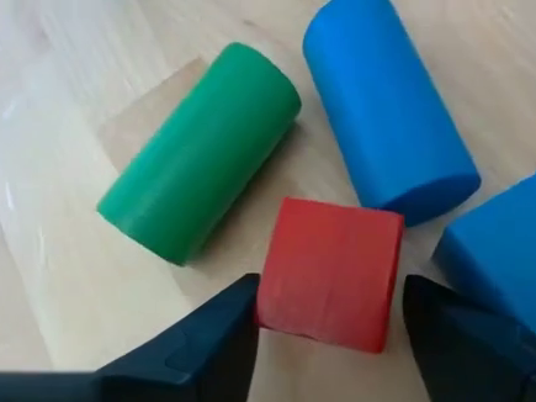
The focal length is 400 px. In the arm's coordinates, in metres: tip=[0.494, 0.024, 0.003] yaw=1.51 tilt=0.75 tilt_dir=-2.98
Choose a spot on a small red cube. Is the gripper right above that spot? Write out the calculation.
Small red cube: at (330, 274)
Where the gripper would land: (338, 295)
Offset right in the image ≈ 0.002 m
Offset up in the image ≈ -0.001 m
Image right, in the arm's axes = (cos(yaw), sin(yaw)) = (cos(1.51), sin(1.51)) = (0.061, 0.998)
Image up, in the arm's axes = (-sin(yaw), cos(yaw)) = (-0.998, 0.061)
Move = offset right · image right + offset up · image up = 0.002 · (0.061, 0.998) + (-0.001) · (-0.998, 0.061) = (0.001, 0.002) m
New position = tip + move = (0.494, 0.024) + (0.001, 0.002) = (0.495, 0.026) m
Distance to move = √(0.001² + 0.002²) = 0.002 m
Lined up (within 0.02 m)? 0.002 < 0.02, so yes
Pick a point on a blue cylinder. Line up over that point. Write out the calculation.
Blue cylinder: at (388, 105)
Where the gripper would land: (338, 295)
Offset right in the image ≈ 0.017 m
Offset up in the image ≈ 0.040 m
Image right, in the arm's axes = (cos(yaw), sin(yaw)) = (cos(1.51), sin(1.51)) = (0.061, 0.998)
Image up, in the arm's axes = (-sin(yaw), cos(yaw)) = (-0.998, 0.061)
Move = offset right · image right + offset up · image up = 0.017 · (0.061, 0.998) + 0.040 · (-0.998, 0.061) = (-0.039, 0.019) m
New position = tip + move = (0.494, 0.024) + (-0.039, 0.019) = (0.455, 0.043) m
Distance to move = √((-0.039)² + 0.019²) = 0.043 m
Lined up already (within 0.02 m)? 0.043 ≥ 0.02, so no
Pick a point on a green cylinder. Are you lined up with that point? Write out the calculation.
Green cylinder: at (200, 151)
Where the gripper would land: (338, 295)
Offset right in the image ≈ -0.032 m
Offset up in the image ≈ 0.034 m
Image right, in the arm's axes = (cos(yaw), sin(yaw)) = (cos(1.51), sin(1.51)) = (0.061, 0.998)
Image up, in the arm's axes = (-sin(yaw), cos(yaw)) = (-0.998, 0.061)
Move = offset right · image right + offset up · image up = -0.032 · (0.061, 0.998) + 0.034 · (-0.998, 0.061) = (-0.036, -0.030) m
New position = tip + move = (0.494, 0.024) + (-0.036, -0.030) = (0.458, -0.006) m
Distance to move = √((-0.036)² + (-0.030)²) = 0.047 m
Lined up (within 0.02 m)? 0.047 ≥ 0.02, so no
